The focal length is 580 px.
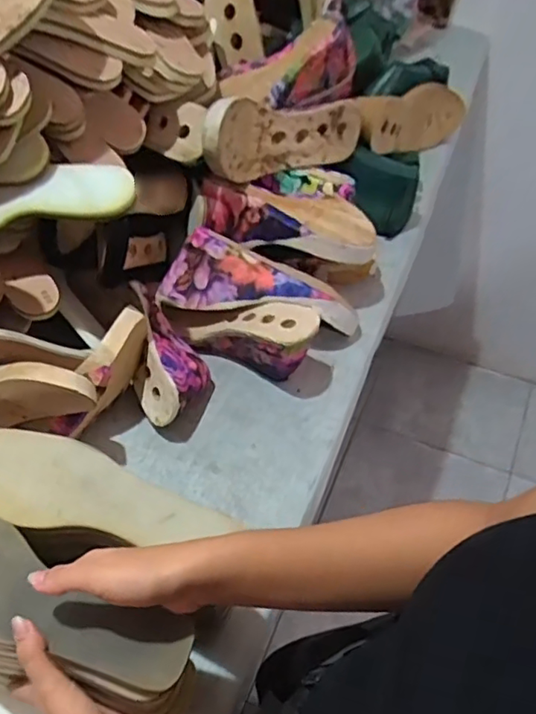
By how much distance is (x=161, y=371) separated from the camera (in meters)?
0.65

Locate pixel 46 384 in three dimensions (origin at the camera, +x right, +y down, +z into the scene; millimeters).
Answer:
(-218, 29, 547)

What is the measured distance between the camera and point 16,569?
374 mm

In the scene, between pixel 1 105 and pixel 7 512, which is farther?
pixel 1 105

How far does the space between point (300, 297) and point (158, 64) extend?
0.963ft

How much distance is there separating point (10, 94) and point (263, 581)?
47.6 centimetres

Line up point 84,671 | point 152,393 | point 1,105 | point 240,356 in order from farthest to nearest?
point 240,356 → point 152,393 → point 1,105 → point 84,671

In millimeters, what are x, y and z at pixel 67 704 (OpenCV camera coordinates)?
(-130, 226, 319)

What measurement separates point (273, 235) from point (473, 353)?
122.5 centimetres

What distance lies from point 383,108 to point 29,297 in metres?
0.53

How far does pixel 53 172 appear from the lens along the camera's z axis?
58.9cm

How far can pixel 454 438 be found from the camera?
5.383ft

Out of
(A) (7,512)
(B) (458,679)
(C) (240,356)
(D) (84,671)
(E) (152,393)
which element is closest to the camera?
(B) (458,679)

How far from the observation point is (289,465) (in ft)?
2.14

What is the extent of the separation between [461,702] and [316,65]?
78.3 centimetres

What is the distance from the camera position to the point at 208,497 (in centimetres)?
62.0

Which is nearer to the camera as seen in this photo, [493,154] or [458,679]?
[458,679]

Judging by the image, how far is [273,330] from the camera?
0.68 metres

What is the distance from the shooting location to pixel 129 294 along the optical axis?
2.375 feet

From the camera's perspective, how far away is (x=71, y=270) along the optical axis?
748 millimetres

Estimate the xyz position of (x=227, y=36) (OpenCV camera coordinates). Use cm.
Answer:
(-6.8, -39.6, 88.8)

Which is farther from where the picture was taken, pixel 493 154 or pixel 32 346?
pixel 493 154

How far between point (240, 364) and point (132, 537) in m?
0.36
